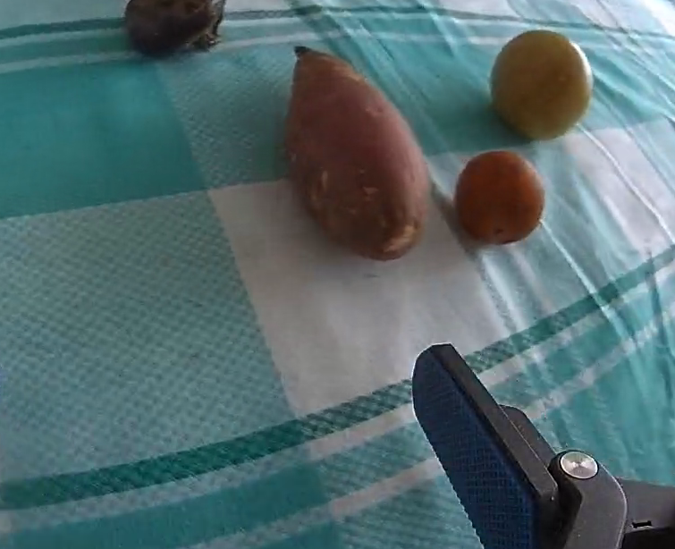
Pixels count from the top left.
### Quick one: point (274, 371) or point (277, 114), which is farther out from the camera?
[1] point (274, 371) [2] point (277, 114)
2

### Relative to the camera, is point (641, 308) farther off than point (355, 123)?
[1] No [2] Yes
2

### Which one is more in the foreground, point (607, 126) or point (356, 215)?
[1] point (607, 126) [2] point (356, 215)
2

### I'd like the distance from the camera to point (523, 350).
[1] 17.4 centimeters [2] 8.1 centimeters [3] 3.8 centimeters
1

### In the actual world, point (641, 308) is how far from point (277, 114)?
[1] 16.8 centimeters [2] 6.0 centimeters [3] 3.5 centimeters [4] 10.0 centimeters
1

